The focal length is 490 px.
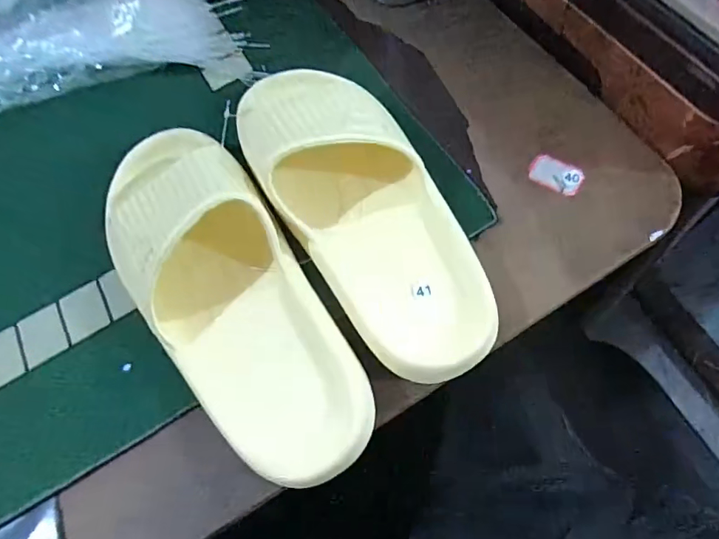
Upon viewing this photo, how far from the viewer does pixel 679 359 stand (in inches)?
35.99

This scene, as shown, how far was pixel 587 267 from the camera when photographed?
317 millimetres

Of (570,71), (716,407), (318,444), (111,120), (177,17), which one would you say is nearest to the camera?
(318,444)

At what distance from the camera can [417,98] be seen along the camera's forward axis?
1.285ft

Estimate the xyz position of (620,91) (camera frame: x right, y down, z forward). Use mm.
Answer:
(192, -131, 350)

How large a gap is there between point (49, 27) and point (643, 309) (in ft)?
3.298

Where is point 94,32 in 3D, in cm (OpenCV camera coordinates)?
(-22.2, -19.9, 43.6)

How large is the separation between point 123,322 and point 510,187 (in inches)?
11.41

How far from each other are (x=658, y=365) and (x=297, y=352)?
88.3cm

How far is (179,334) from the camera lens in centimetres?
31.0

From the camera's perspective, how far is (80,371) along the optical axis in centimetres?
34.3

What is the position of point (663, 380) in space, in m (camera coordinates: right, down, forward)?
(0.589, 0.216, 0.914)

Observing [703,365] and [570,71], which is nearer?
[570,71]

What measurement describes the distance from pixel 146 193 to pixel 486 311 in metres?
0.231

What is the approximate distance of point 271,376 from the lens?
298mm

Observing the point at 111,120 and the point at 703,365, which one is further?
the point at 703,365

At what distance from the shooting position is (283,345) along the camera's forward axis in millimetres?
304

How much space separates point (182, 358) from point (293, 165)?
0.136 meters

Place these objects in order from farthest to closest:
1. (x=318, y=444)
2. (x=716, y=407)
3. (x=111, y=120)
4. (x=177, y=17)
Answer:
(x=716, y=407), (x=111, y=120), (x=177, y=17), (x=318, y=444)

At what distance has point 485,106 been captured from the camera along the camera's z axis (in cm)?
38.0

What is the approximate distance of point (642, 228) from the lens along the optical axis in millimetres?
323

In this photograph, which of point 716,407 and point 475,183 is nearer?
point 475,183

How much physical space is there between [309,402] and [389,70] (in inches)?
10.88
